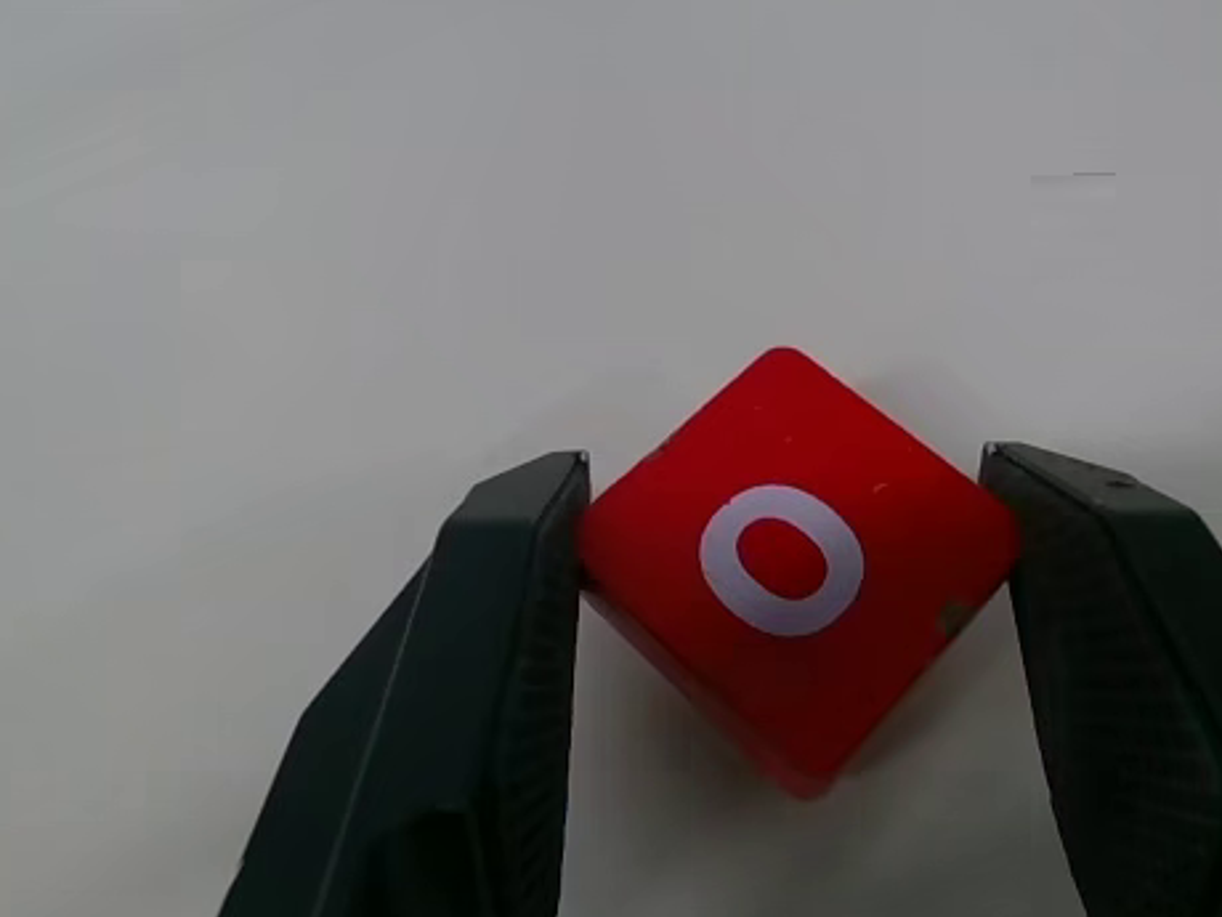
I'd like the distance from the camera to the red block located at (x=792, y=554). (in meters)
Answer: 0.092
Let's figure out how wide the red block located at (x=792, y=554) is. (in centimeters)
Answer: 3.0
